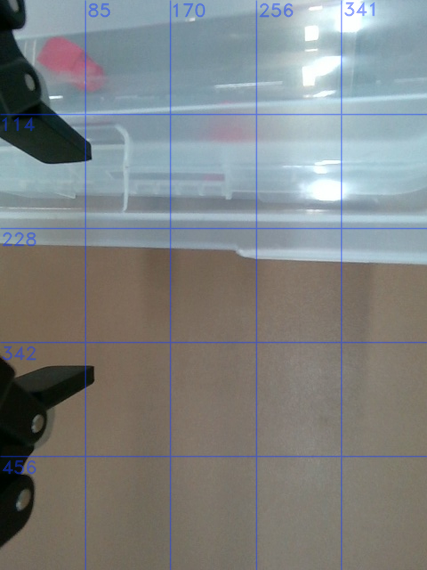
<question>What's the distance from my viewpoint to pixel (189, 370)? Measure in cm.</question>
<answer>32.0</answer>
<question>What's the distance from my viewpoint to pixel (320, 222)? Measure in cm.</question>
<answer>15.5</answer>
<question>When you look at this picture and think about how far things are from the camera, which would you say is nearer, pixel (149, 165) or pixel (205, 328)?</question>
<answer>pixel (149, 165)</answer>
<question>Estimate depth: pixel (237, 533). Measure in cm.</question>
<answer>31.1</answer>
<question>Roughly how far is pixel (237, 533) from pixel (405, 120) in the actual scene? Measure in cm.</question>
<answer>34.7</answer>
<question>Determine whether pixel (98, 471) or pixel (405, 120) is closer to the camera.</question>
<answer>pixel (405, 120)</answer>
